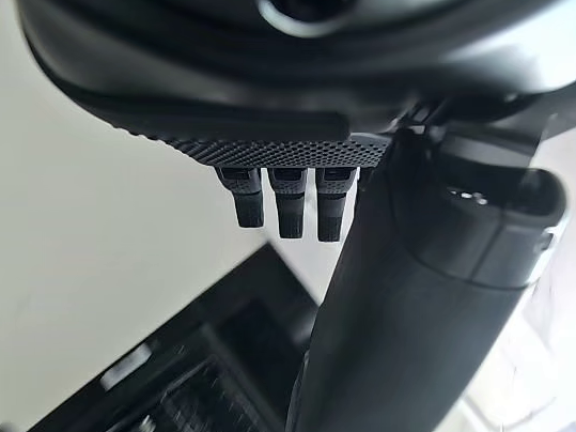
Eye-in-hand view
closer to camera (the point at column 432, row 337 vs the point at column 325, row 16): point at column 325, row 16
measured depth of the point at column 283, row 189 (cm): 15
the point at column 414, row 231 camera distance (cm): 6
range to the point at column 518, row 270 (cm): 6
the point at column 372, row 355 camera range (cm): 7
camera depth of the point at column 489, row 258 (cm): 6
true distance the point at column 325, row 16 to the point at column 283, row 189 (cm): 11
